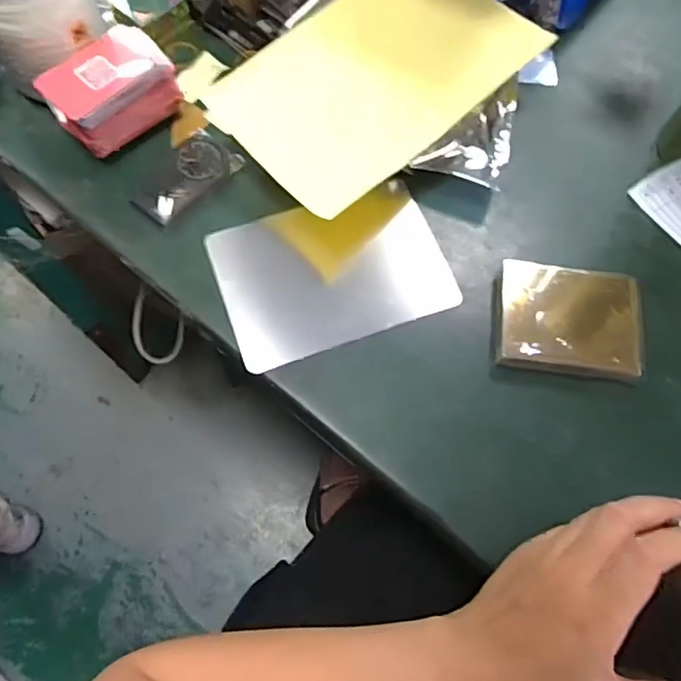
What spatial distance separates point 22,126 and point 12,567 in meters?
0.878

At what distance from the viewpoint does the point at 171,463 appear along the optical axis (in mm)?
1122

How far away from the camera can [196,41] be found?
52.8 cm

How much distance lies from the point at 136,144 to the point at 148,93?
0.158ft

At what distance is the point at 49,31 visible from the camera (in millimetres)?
439

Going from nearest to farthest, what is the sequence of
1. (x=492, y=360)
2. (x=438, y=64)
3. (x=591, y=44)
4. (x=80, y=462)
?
(x=492, y=360), (x=438, y=64), (x=591, y=44), (x=80, y=462)

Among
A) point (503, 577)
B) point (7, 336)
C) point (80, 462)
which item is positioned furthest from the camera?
point (7, 336)

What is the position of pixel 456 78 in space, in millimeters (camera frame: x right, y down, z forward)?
(98, -221, 470)

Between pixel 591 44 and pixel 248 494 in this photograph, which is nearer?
pixel 591 44

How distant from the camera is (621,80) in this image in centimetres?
51.1

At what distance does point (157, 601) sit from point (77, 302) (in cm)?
57.5

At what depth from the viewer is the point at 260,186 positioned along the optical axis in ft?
1.566

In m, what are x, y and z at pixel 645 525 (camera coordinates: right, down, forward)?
(0.158, 0.096, 0.290)

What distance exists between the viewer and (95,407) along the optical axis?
3.812 ft

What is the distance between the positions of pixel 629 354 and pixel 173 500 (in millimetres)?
928

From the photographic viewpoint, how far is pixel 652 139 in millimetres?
485

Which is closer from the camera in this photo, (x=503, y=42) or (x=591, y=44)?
(x=503, y=42)

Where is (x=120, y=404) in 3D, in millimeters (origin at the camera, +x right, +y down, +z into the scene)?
(-460, 134, 1163)

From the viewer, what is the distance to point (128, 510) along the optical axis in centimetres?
109.5

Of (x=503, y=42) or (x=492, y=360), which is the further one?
(x=503, y=42)

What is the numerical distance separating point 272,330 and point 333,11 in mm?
278

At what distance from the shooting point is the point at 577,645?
0.273m

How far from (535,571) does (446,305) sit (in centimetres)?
20.5
